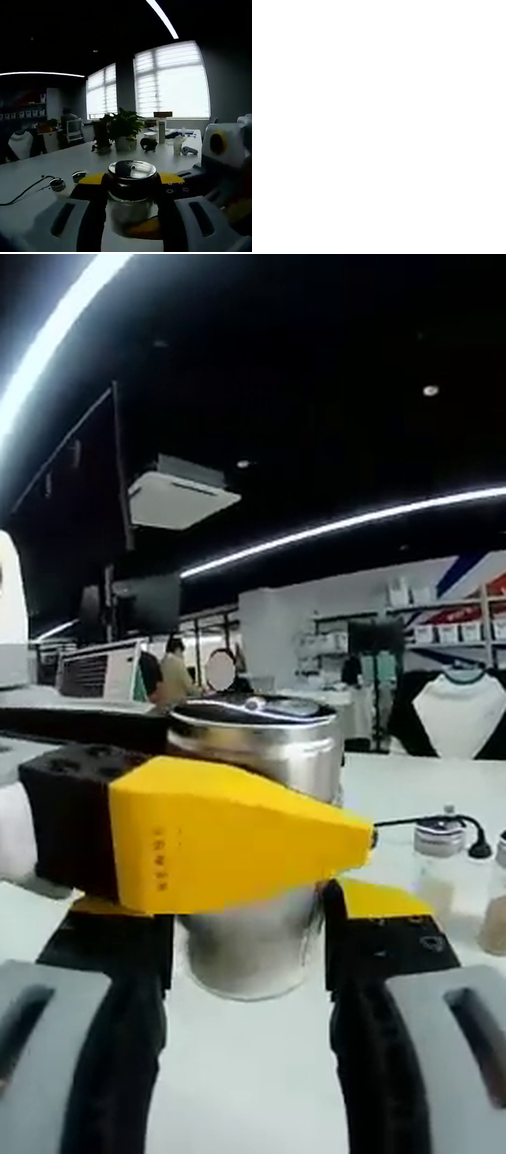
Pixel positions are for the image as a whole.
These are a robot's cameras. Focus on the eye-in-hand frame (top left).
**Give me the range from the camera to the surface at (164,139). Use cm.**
106.1

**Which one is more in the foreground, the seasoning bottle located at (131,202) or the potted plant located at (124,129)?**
seasoning bottle

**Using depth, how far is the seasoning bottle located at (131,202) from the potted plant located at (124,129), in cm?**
84.9

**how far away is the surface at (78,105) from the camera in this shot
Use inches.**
179.1

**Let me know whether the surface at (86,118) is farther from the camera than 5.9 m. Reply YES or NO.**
NO

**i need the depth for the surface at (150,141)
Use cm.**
95.6

